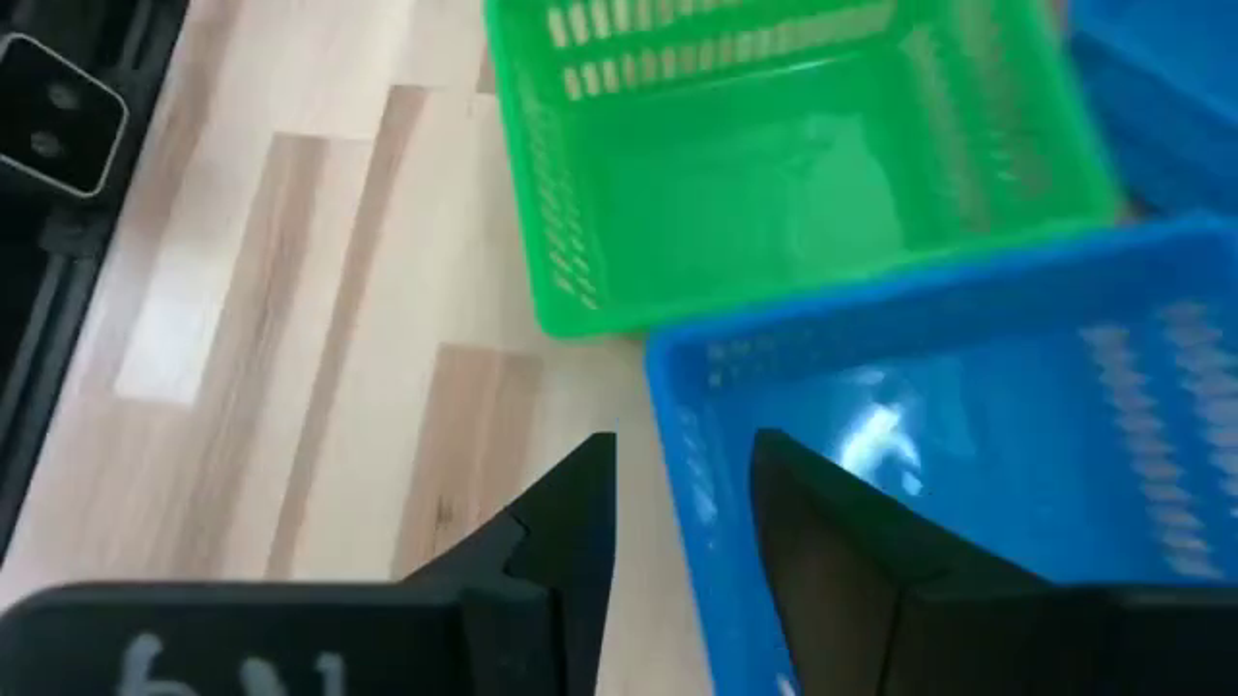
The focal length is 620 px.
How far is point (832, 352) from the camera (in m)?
0.20
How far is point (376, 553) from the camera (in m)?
0.22
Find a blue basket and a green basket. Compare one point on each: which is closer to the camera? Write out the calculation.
Blue basket: at (1012, 383), depth ≈ 21.5 cm
Green basket: at (776, 147), depth ≈ 24.1 cm
Comparison: 21.5 < 24.1
Closer to the camera: blue basket
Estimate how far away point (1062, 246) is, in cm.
16.5
